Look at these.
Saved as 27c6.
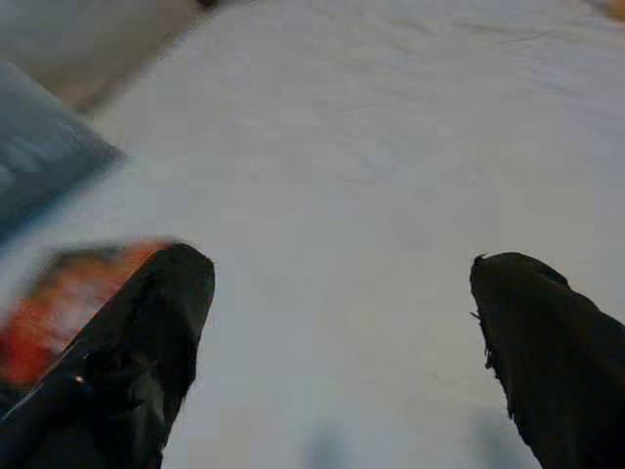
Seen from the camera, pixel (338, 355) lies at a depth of 23.8 centimetres.
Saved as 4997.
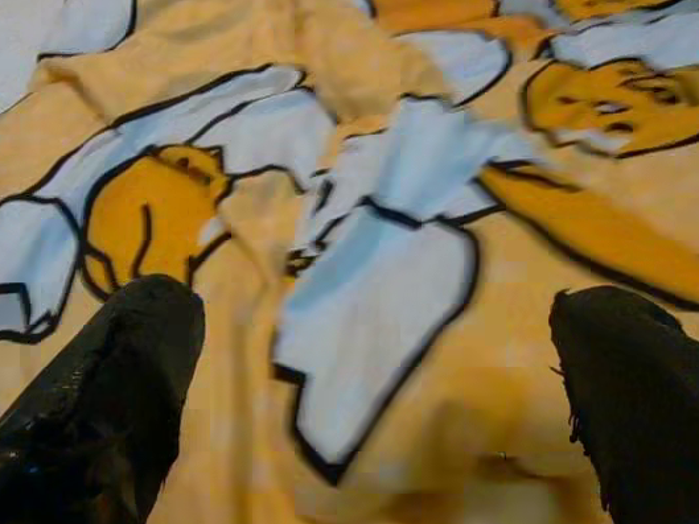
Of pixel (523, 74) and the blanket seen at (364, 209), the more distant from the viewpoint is pixel (523, 74).
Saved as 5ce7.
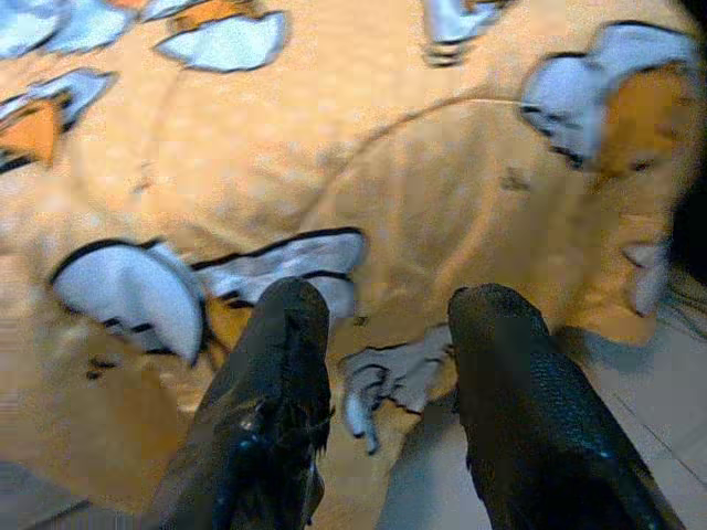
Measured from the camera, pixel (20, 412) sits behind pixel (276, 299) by 23.3 centimetres.
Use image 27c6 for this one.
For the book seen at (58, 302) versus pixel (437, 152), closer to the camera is the book seen at (58, 302).
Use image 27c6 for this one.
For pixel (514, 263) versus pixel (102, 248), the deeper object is pixel (102, 248).
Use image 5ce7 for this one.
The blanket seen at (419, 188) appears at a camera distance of 39.6 centimetres.
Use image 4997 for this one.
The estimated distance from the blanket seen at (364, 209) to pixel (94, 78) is 27.4 centimetres.
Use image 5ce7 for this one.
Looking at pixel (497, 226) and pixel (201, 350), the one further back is pixel (497, 226).
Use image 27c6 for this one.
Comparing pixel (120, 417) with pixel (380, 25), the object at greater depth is pixel (380, 25).
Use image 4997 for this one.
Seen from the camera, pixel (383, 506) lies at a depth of 16.6 centimetres.
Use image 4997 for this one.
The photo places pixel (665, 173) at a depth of 26.9 centimetres.
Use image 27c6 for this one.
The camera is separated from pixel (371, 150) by 39.6 centimetres.
